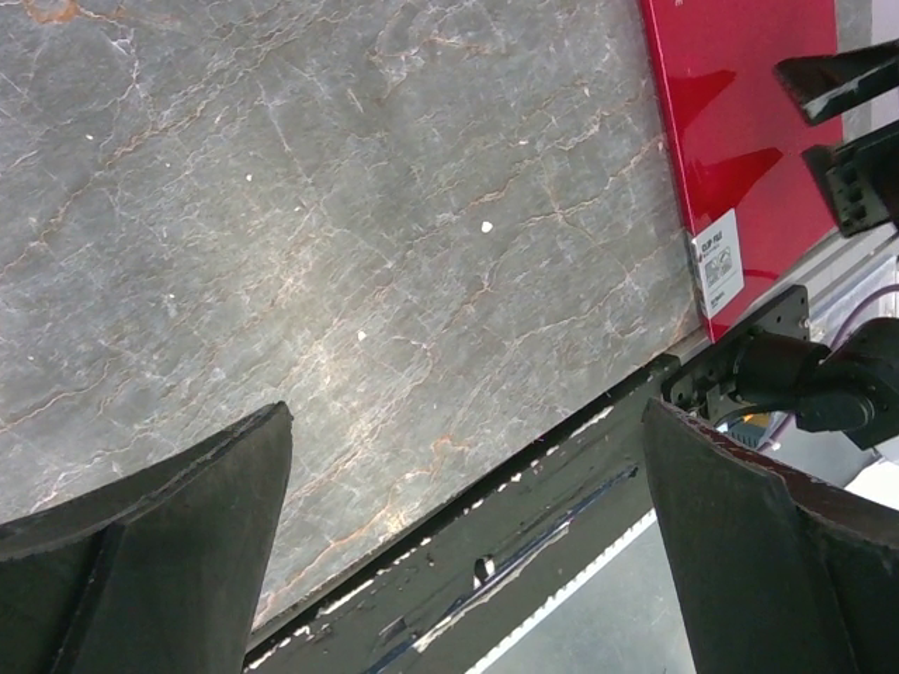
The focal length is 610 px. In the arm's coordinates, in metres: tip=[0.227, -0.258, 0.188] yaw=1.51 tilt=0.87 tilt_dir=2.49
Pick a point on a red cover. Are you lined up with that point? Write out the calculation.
Red cover: pixel (719, 41)
Spot straight below the gripper: (266, 319)
Error right in the picture ~ 0.325 m
Error up in the picture ~ 0.173 m
Picture right, in the arm's axes = (cos(yaw), sin(yaw)) = (cos(1.51), sin(1.51)) = (0.061, 0.998)
Picture up, in the arm's axes = (-sin(yaw), cos(yaw)) = (-0.998, 0.061)
Move = error right * picture right + error up * picture up = 0.325 * (0.061, 0.998) + 0.173 * (-0.998, 0.061) = (-0.153, 0.335) m
Goal = tip + move = (0.227, -0.258) + (-0.153, 0.335) = (0.074, 0.077) m
Length of the move = sqrt((-0.153)**2 + 0.335**2) = 0.368 m
Lined up (within 0.02 m)? 0.368 >= 0.02, so no
